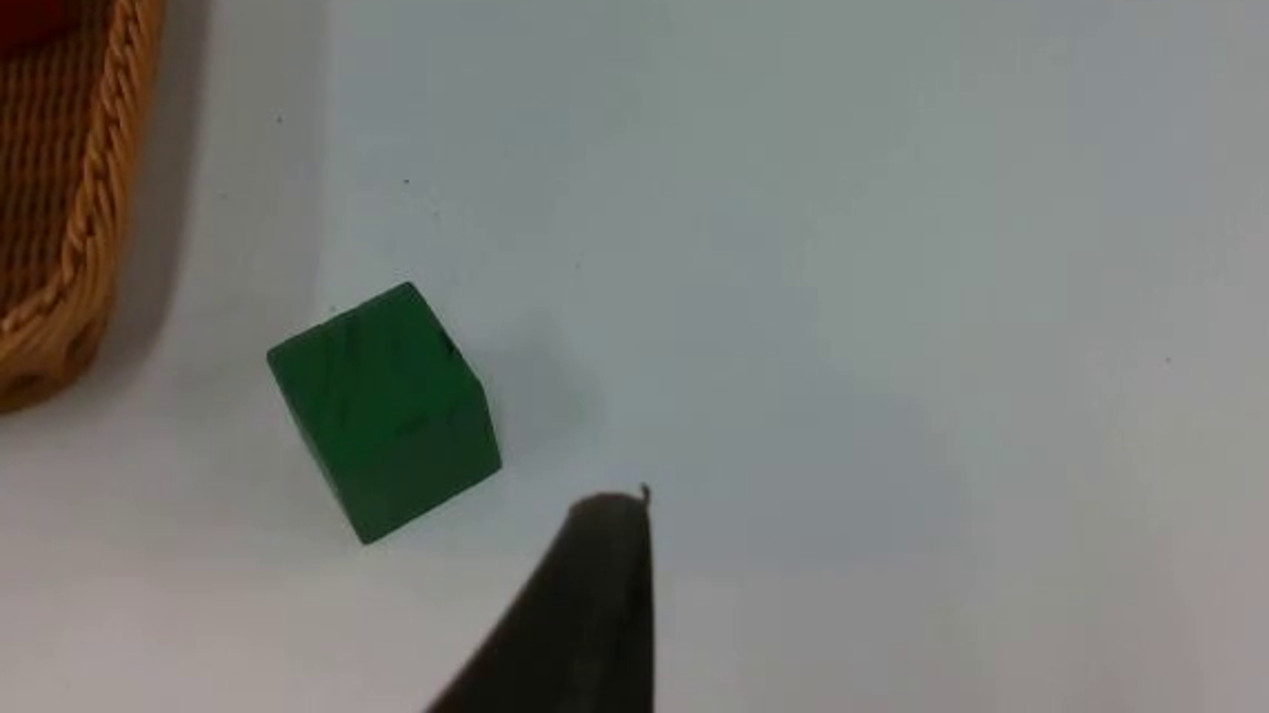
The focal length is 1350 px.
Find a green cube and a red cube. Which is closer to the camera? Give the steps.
Green cube: pixel (387, 403), depth ≈ 39.8 cm
Red cube: pixel (36, 14), depth ≈ 53.7 cm
Compare the depths: 39.8 < 53.7
Closer to the camera: green cube
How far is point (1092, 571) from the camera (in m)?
0.415
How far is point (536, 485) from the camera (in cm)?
43.6
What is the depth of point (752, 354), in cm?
46.6
